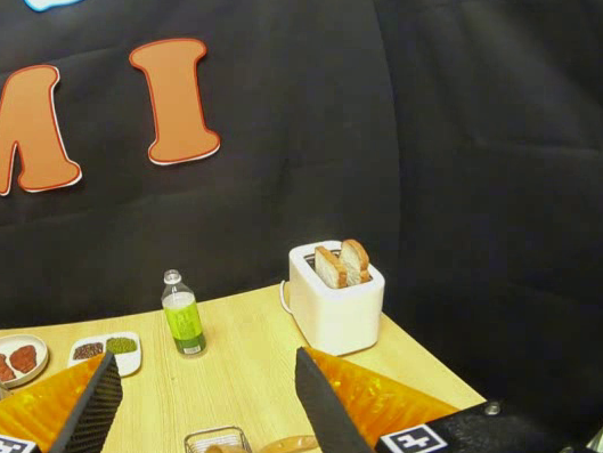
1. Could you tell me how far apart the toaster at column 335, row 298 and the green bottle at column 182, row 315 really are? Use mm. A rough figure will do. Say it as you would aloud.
two hundred eighty millimetres
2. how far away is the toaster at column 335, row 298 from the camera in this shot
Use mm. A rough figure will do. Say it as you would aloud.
five hundred eighty-two millimetres
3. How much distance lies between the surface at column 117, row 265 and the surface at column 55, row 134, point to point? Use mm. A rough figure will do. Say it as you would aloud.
three hundred ninety-four millimetres
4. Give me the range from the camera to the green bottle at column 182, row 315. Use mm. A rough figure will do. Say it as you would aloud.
six hundred thirty-three millimetres
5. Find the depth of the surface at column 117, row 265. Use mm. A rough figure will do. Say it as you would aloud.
eight hundred thirteen millimetres
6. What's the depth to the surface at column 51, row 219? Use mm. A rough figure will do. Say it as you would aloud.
seven hundred eight millimetres
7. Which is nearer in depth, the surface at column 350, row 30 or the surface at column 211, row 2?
the surface at column 211, row 2
